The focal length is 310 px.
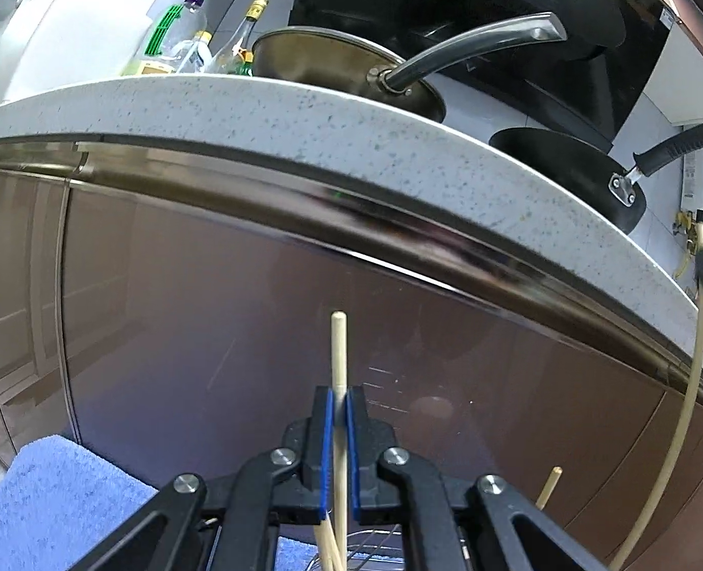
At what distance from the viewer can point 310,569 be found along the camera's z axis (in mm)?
177

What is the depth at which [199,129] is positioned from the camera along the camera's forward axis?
141mm

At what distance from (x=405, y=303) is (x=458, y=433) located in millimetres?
99

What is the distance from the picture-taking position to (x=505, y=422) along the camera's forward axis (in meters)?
0.179

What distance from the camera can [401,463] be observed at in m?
0.071

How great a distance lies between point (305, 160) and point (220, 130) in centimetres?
5.1

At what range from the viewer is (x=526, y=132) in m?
0.360

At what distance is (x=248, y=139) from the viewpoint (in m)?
0.142

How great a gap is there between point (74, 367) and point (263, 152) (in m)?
0.240

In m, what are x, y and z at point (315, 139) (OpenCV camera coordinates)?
(-0.017, -0.072, 0.141)

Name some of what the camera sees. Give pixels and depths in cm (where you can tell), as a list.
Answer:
- pale wooden chopstick (338, 347): 12.3 cm
- blue towel (39, 520)

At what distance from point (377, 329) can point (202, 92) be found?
16.6 centimetres

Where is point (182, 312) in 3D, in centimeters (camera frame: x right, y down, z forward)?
(-10.1, 1.4, 16.9)

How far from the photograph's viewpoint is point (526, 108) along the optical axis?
59.6 centimetres

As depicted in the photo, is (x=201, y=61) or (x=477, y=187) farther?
(x=201, y=61)

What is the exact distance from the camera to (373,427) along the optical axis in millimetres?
91

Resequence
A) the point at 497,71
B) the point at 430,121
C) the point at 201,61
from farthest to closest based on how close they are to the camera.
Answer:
the point at 497,71 > the point at 201,61 > the point at 430,121

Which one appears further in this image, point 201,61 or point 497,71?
point 497,71
